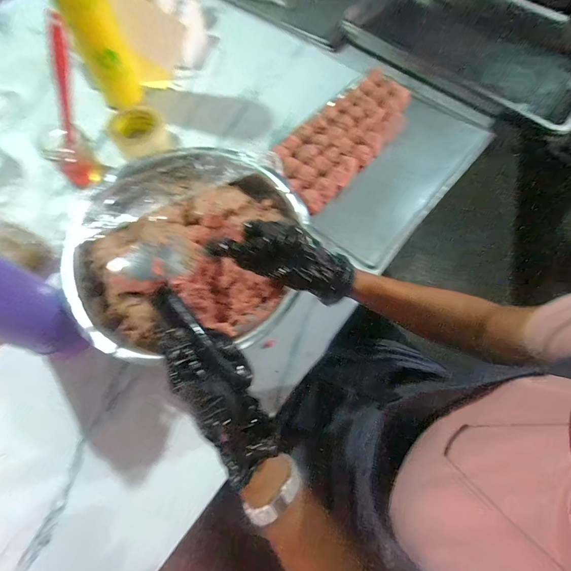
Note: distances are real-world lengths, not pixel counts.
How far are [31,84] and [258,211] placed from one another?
67.2 centimetres

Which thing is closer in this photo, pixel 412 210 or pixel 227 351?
pixel 227 351

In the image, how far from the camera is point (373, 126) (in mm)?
650

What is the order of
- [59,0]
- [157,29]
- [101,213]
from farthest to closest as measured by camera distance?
1. [157,29]
2. [59,0]
3. [101,213]

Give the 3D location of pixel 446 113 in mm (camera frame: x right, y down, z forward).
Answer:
(378, -405, 732)

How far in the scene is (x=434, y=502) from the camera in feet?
0.750

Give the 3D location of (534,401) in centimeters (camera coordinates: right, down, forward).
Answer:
(17.9, 8.3, 22.3)

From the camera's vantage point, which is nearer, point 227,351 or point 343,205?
point 227,351

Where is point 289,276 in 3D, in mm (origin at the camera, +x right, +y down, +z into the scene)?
(4, -10, 318)

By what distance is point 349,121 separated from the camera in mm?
663

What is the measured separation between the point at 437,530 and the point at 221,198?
0.456 metres

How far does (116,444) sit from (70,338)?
16.1 cm

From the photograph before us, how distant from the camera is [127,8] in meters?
0.646

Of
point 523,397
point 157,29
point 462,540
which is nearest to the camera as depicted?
point 462,540

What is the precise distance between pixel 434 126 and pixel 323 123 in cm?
26.6

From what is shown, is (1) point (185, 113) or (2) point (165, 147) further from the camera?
(1) point (185, 113)

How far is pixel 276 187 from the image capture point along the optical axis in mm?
495

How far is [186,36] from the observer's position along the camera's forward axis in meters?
0.695

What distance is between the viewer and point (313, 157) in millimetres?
621

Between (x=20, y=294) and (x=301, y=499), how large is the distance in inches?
15.41

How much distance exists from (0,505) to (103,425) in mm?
163

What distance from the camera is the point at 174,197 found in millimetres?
474

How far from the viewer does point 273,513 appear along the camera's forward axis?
263 millimetres
